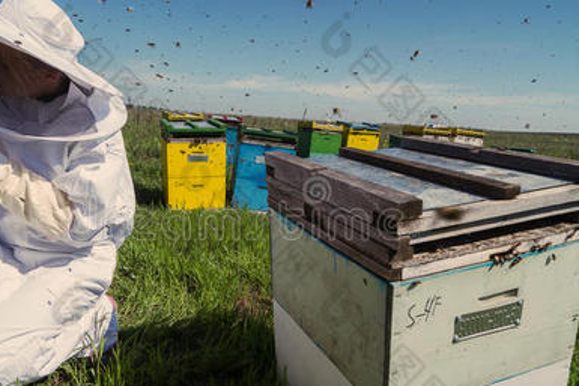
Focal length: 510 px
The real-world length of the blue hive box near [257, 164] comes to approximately 57.5cm.
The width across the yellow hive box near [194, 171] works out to 47.0cm.
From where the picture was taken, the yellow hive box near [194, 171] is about 342.8cm away.
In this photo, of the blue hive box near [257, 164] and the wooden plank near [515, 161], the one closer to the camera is the wooden plank.
